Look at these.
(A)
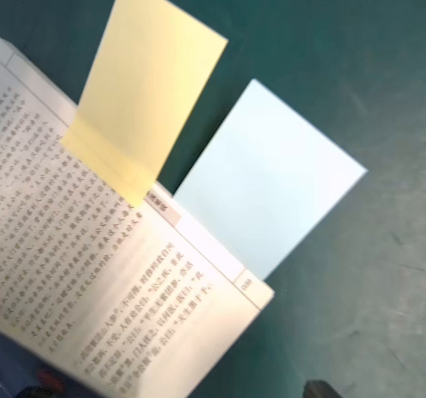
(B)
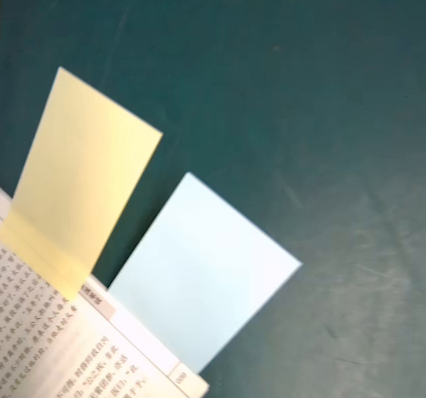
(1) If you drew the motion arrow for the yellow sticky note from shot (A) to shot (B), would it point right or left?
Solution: Left
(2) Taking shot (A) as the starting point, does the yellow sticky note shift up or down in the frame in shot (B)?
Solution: Down
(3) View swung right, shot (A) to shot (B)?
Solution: Yes
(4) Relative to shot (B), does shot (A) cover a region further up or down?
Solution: Down
